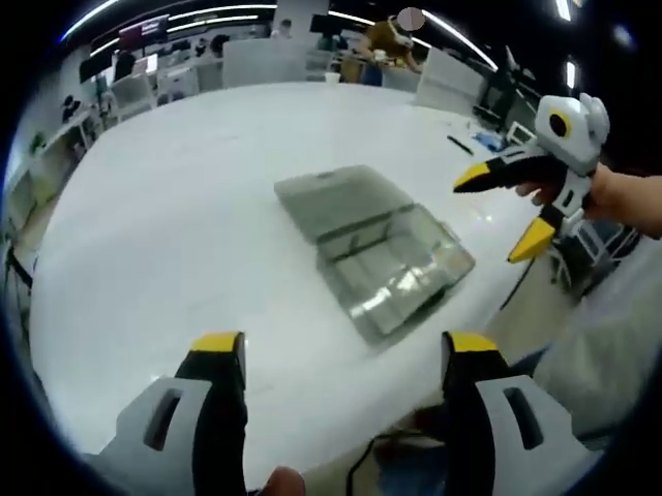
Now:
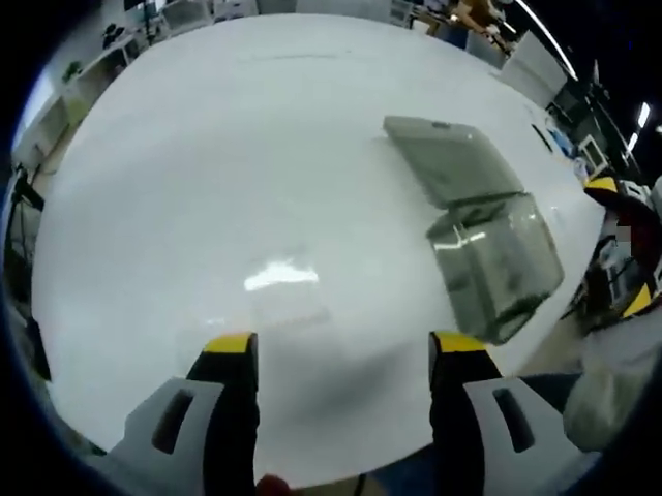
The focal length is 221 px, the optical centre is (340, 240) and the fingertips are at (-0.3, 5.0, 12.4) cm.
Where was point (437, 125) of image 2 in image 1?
[321, 176]
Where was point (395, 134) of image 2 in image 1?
[279, 196]
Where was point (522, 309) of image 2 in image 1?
[429, 303]
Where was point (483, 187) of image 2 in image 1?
[362, 215]
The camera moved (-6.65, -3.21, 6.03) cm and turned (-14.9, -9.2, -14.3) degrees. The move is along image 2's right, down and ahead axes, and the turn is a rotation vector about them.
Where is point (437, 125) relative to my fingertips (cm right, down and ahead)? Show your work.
In image 1: (321, 176)
Lens distortion: too large to triangulate
Depth ≈ 22.4 cm
Right of the camera ≈ 11.8 cm
Down from the camera ≈ -14.0 cm
Offset = (right, down, depth) - fingertips = (11.8, -14.0, 22.4) - (-0.3, 5.0, 12.4) = (12.1, -19.0, 10.0) cm
Would closing now pinch that exact spot? no
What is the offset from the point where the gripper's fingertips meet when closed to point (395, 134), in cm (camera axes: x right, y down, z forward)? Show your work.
In image 1: (279, 196)
Lens distortion: too large to triangulate
Depth ≈ 19.8 cm
Right of the camera ≈ 5.5 cm
Down from the camera ≈ -10.6 cm
Offset = (right, down, depth) - fingertips = (5.5, -10.6, 19.8) - (-0.3, 5.0, 12.4) = (5.8, -15.6, 7.4) cm
Would closing now pinch that exact spot? no
